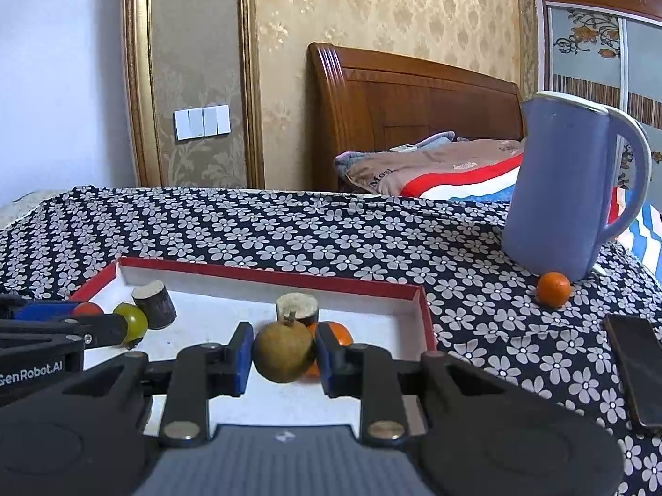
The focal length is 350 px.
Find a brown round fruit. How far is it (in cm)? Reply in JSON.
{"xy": [282, 347], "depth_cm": 12.4}
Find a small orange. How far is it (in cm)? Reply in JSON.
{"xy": [552, 288], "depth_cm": 29.7}
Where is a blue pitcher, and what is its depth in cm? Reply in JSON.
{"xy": [555, 226], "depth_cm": 34.1}
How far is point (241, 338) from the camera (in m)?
0.12
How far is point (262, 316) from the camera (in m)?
0.32
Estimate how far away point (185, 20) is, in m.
0.85
